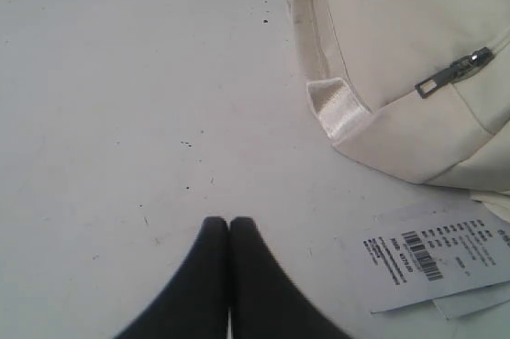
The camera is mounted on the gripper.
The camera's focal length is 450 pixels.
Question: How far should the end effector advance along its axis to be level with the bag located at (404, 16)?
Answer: 19.7 centimetres from the fingertips.

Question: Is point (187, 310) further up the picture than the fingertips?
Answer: No.

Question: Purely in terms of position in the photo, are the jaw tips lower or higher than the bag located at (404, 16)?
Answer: The jaw tips are lower in the photo.

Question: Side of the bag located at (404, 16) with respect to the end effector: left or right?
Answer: Looks like right.

